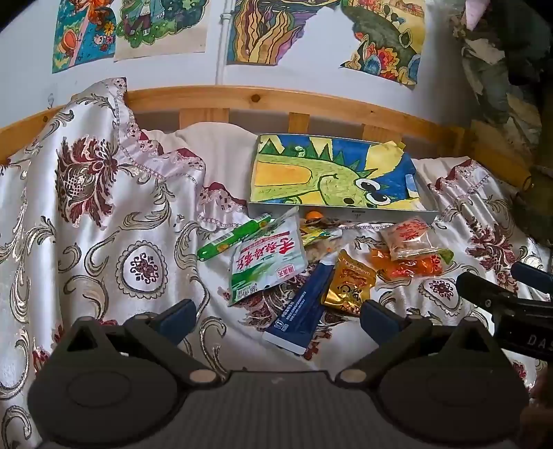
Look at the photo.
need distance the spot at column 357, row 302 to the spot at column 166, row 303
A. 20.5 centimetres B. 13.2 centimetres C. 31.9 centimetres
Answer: A.
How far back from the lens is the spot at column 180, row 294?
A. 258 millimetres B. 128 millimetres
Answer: A.
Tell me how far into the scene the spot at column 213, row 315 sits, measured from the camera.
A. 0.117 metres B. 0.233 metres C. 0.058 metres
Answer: B.
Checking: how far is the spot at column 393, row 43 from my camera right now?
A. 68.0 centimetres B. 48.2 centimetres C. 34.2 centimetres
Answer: B.
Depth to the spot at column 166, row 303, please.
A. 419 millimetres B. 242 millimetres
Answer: B.
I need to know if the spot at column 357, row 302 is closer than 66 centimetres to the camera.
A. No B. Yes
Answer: B.
